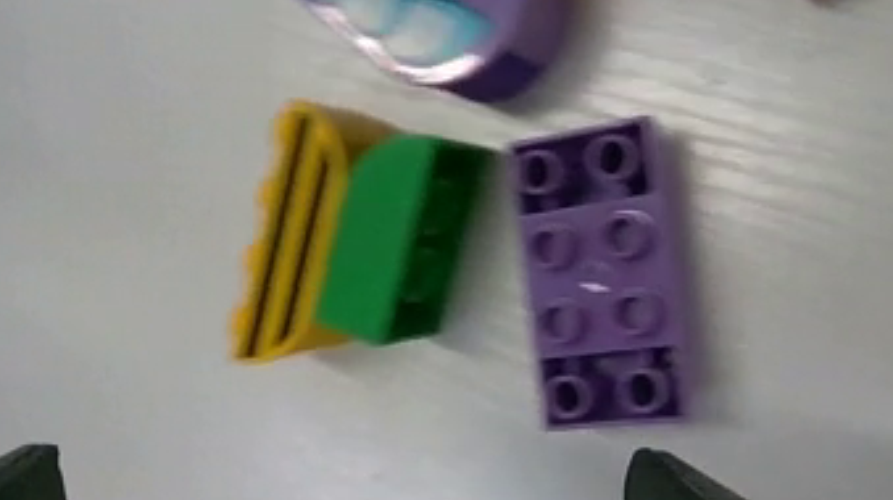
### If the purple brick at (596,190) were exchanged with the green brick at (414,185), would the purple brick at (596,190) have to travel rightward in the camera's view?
no

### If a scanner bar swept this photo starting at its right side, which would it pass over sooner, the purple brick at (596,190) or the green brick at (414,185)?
the purple brick

